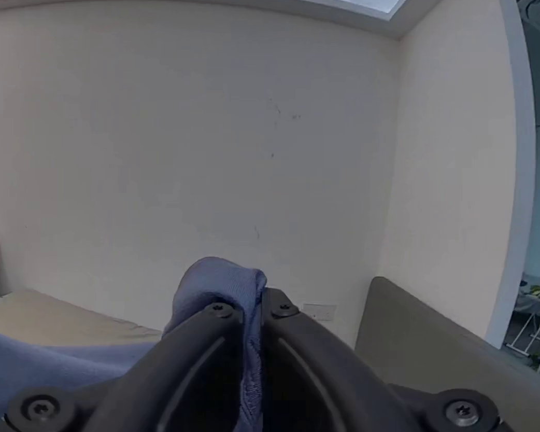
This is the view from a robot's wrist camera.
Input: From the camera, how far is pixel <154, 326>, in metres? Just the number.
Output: 1.48
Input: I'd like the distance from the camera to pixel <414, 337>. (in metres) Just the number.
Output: 1.00
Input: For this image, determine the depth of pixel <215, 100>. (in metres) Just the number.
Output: 1.39
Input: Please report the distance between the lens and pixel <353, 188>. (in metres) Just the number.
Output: 1.49
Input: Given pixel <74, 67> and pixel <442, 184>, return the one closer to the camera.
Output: pixel <442, 184>
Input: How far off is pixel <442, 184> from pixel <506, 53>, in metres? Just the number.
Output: 0.57
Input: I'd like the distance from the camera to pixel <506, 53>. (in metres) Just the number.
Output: 0.67
